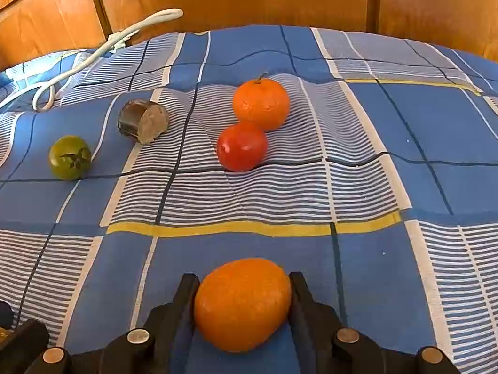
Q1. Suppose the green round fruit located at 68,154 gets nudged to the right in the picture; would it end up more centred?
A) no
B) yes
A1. B

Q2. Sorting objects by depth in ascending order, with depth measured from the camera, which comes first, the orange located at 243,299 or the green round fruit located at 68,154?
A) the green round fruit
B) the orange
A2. B

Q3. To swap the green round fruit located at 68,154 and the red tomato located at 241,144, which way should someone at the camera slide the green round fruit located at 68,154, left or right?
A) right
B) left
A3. A

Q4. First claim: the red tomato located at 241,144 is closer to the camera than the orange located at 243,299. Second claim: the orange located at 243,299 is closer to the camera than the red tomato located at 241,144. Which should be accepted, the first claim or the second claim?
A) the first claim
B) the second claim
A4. B

